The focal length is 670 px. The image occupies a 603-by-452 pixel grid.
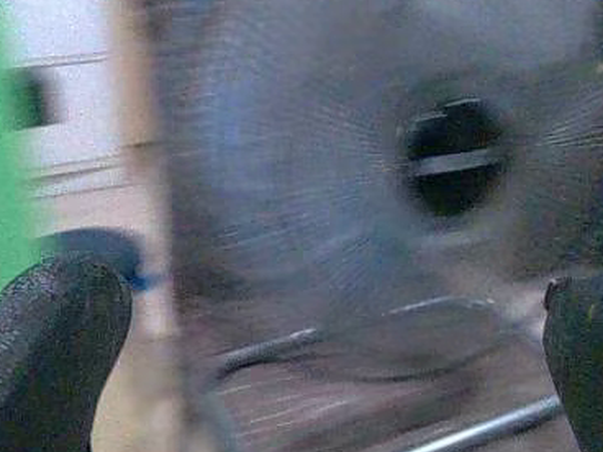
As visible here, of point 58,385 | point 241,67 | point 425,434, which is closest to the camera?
point 58,385

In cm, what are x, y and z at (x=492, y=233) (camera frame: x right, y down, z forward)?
(15.1, 0.7, 53.4)

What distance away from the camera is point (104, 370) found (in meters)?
0.093

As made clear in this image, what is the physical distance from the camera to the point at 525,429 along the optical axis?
0.613 meters

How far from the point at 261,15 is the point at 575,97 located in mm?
262

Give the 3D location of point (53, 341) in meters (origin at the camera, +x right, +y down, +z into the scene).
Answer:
(-0.028, 0.013, 0.073)

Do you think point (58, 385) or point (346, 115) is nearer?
point (58, 385)

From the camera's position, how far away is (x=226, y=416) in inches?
24.01

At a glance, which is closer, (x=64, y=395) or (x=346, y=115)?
(x=64, y=395)

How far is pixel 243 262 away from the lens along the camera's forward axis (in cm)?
55.6

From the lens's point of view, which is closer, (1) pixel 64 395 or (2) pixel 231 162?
(1) pixel 64 395

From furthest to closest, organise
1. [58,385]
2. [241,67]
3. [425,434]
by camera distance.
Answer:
[425,434], [241,67], [58,385]

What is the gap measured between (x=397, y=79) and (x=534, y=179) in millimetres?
150

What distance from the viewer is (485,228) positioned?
52.8cm

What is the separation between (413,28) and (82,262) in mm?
426

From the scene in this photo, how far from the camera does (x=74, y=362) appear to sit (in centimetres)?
7.9

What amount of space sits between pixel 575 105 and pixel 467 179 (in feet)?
0.382

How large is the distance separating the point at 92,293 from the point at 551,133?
50.9cm

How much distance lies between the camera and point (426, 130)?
1.615 feet

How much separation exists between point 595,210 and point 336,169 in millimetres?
242

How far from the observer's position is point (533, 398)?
25.10 inches

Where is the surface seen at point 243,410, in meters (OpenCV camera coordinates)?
(-0.055, 0.172, 0.613)

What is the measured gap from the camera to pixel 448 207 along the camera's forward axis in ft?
1.679
